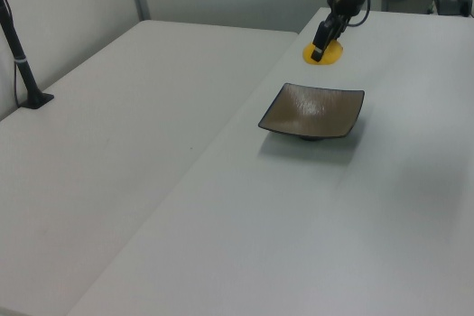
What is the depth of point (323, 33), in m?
1.152
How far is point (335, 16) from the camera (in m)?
1.144
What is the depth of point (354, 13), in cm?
114.2
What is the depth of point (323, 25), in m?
1.134
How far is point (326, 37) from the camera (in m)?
1.147
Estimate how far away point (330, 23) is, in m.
1.141
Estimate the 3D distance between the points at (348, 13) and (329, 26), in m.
0.050
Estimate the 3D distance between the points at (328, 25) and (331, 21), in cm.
2.0
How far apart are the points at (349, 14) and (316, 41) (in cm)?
9.0
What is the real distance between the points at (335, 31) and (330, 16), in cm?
3.6
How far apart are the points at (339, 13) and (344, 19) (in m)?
0.053
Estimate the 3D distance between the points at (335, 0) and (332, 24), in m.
0.050
